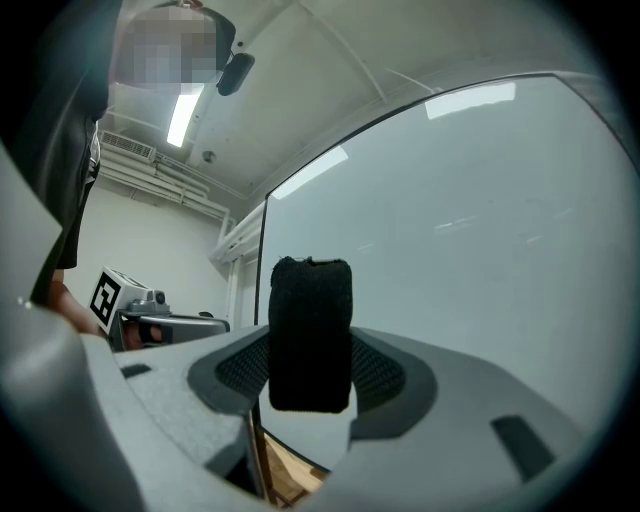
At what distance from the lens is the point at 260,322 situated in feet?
1.427

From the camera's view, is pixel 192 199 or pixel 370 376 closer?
pixel 370 376

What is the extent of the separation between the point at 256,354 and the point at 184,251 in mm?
2842

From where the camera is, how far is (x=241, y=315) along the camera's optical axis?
7.172 ft

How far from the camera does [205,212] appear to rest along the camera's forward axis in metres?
2.217

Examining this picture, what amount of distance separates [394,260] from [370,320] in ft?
0.376

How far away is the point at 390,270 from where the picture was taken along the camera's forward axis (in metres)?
0.250

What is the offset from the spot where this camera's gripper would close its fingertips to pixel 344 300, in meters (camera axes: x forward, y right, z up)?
(-0.011, 0.024, 0.023)

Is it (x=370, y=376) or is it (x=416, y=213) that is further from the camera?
(x=416, y=213)

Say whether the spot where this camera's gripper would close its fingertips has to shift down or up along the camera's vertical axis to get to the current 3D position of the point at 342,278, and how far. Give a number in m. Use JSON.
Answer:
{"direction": "up", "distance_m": 0.037}

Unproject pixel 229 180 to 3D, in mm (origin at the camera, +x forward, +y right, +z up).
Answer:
(2320, -1574, 1326)

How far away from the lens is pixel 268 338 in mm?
88

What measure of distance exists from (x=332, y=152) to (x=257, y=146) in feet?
6.780

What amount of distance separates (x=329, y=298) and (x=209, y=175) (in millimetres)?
3147

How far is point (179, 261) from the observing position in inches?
74.10

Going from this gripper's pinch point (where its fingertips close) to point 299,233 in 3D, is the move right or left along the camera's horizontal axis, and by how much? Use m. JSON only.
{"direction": "left", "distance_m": 0.045}

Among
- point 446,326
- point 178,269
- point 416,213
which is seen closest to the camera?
point 446,326

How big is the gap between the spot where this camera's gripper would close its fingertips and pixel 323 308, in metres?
0.025

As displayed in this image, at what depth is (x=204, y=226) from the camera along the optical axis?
7.561 ft

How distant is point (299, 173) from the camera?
517 millimetres

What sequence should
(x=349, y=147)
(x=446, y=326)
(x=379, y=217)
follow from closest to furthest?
(x=446, y=326), (x=379, y=217), (x=349, y=147)

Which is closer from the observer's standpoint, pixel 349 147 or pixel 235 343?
pixel 235 343

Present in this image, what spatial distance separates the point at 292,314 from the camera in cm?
9.3

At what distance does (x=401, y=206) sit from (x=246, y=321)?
2.452m

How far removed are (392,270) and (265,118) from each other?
227.1cm

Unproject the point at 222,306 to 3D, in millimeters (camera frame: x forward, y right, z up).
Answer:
(2235, -1605, -877)

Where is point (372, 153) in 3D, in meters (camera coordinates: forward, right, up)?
(0.334, 0.141, 0.261)
